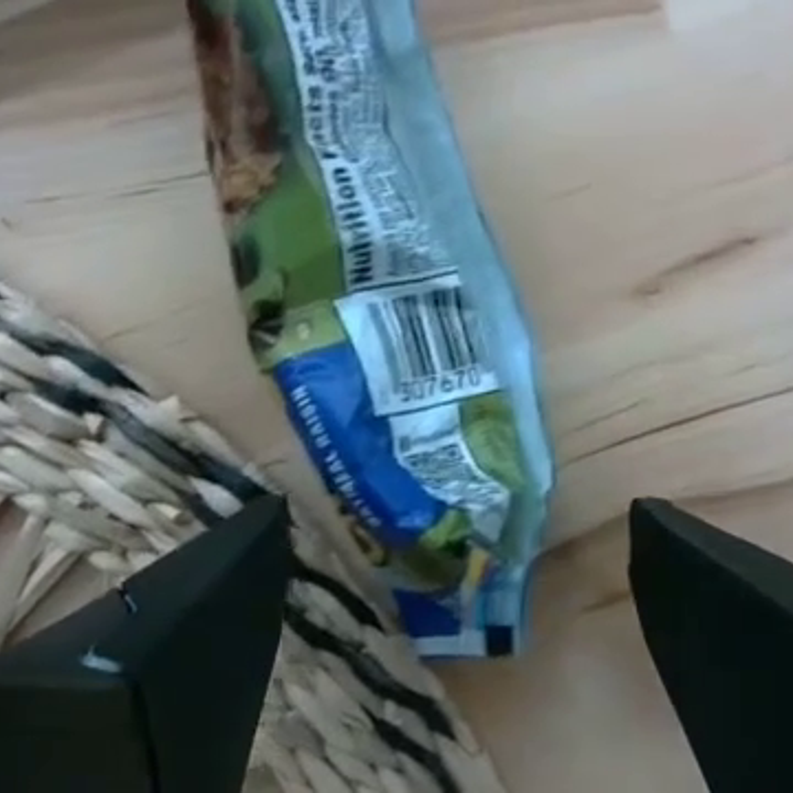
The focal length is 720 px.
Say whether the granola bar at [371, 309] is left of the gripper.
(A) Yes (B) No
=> (A)
